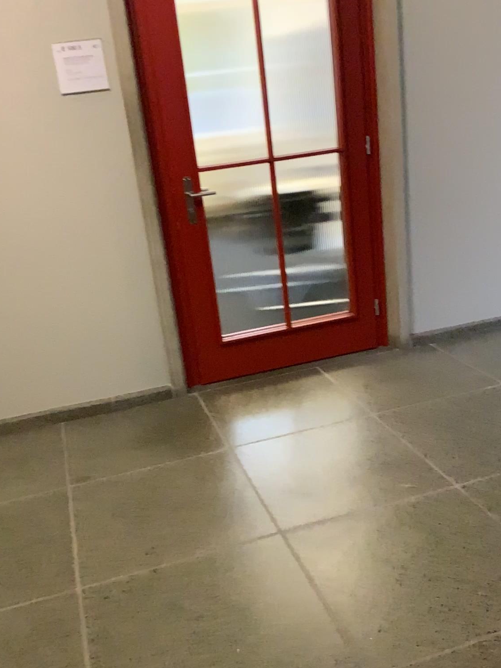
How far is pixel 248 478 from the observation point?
2.79 m

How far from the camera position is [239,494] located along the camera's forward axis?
267 cm

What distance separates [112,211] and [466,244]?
1942mm

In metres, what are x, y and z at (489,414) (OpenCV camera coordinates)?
(1.03, 0.35, 3.05)

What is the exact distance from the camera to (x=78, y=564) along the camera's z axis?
2338 millimetres

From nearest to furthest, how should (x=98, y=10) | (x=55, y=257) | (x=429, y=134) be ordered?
(x=98, y=10) → (x=55, y=257) → (x=429, y=134)

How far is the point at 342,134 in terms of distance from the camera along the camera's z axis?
3.62m

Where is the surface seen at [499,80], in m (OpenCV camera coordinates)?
(1.31, -1.33, 3.73)

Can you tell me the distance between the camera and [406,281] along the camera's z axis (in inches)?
153

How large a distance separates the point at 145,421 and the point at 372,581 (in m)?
1.61

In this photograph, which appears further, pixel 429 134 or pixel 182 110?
pixel 429 134

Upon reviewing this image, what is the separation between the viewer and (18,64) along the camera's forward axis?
3074mm

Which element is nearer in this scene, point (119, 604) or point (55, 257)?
point (119, 604)

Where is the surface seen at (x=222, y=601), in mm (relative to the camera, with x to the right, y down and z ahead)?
(-83, 791, 2088)

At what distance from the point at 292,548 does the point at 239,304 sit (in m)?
1.67

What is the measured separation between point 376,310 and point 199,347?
102 centimetres

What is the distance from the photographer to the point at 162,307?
3.52 m

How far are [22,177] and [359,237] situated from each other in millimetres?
1725

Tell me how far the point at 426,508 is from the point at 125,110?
7.08ft

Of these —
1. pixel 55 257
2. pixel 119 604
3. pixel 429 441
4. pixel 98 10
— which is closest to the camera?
pixel 119 604

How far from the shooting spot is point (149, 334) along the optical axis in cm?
357

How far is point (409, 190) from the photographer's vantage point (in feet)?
12.3

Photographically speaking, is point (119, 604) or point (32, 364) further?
point (32, 364)
